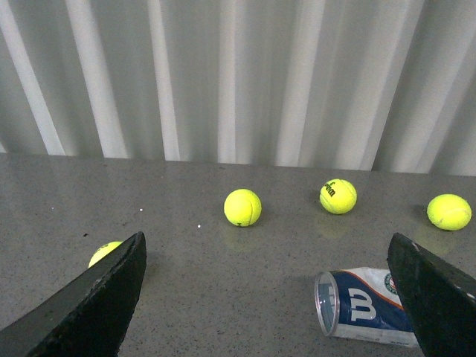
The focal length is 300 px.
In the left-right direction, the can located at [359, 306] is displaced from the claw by 5.2 in to the right.
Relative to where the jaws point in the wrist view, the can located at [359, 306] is 8.8 in down.
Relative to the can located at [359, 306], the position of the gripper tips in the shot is higher.
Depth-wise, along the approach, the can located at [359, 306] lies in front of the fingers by 5.7 in.
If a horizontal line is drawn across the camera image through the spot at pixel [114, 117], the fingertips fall below it.
